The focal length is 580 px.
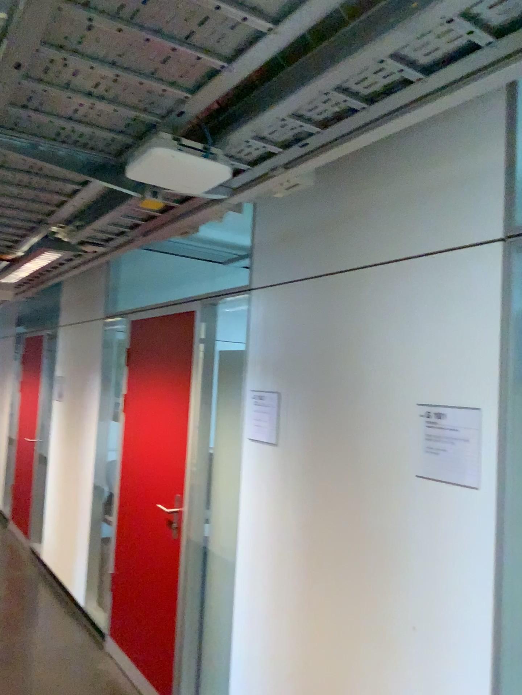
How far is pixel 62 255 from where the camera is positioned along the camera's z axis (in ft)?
9.27

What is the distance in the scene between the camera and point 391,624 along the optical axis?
5.63 feet

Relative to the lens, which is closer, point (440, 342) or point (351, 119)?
point (351, 119)

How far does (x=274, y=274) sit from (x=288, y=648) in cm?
144

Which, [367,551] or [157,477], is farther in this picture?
[157,477]

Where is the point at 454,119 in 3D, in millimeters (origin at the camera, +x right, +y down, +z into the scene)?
(558, -635, 1662)

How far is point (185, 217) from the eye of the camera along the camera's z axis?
6.82 feet

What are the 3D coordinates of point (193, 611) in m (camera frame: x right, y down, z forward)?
(-0.33, 1.34, 2.86)

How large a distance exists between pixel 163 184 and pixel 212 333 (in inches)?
56.4

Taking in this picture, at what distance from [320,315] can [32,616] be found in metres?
3.32

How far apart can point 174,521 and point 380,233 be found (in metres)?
1.85

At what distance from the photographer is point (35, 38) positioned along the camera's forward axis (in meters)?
1.00

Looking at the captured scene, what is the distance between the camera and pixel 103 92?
1207 mm

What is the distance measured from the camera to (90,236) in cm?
247

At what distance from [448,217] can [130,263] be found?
280 centimetres

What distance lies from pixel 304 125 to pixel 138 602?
2892 mm

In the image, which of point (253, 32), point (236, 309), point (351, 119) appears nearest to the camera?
point (253, 32)

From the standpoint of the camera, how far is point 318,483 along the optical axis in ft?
6.75

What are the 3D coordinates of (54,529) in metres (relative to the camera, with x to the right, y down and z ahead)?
(-1.73, 1.59, 4.86)

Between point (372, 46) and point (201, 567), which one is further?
point (201, 567)

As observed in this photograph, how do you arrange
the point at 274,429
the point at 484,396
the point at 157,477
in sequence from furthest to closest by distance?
the point at 157,477 → the point at 274,429 → the point at 484,396

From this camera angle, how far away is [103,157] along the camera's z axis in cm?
154

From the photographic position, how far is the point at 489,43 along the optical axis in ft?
3.24
